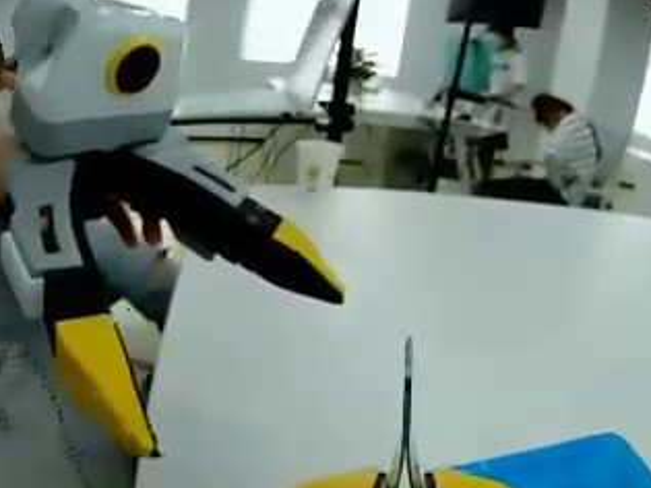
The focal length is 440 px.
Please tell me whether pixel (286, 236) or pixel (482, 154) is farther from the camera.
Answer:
Pixel (482, 154).
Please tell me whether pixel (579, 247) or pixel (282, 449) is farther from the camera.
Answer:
Pixel (579, 247).
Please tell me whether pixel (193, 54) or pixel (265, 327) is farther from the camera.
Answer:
Pixel (193, 54).
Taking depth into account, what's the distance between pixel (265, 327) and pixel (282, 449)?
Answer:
Around 12.7 cm.
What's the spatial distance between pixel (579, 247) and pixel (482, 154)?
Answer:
Around 172.1 cm.
